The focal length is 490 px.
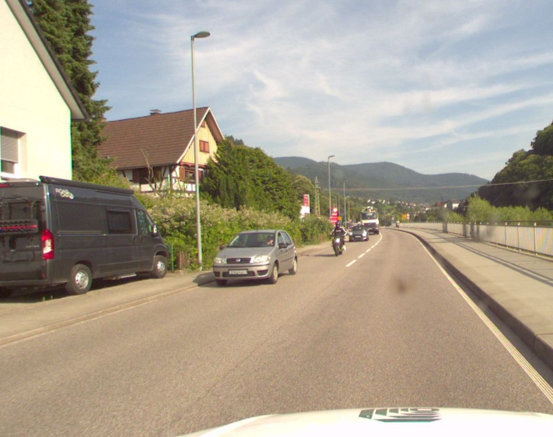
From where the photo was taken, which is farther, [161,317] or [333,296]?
[333,296]

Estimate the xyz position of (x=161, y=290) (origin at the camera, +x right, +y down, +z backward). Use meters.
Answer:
(-2.51, 1.69, -12.54)

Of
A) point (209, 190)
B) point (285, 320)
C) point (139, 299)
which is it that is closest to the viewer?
point (285, 320)

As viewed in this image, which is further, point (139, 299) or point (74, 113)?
point (74, 113)

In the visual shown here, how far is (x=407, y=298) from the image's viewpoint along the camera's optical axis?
957cm

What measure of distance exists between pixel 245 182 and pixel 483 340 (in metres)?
29.0

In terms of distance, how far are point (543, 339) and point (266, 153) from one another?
4267 cm

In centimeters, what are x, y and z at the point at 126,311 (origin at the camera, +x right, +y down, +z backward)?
(-263, 173, -1019)

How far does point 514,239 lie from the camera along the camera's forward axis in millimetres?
18155

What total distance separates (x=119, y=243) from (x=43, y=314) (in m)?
3.87

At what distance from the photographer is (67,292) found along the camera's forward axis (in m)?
11.9

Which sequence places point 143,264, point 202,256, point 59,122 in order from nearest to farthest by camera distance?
point 143,264
point 59,122
point 202,256

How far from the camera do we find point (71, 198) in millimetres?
12090

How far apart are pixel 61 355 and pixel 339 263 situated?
13596mm

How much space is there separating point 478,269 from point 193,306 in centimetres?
719

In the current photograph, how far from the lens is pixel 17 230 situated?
36.6 ft

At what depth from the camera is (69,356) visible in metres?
6.75

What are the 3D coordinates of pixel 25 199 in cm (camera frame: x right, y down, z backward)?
(-483, -38, -1144)

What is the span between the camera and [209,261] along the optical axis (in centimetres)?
1885

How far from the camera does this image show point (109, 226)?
13328 mm

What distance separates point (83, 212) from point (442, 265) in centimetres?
1071

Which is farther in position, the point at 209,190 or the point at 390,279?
the point at 209,190

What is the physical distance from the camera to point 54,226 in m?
11.4
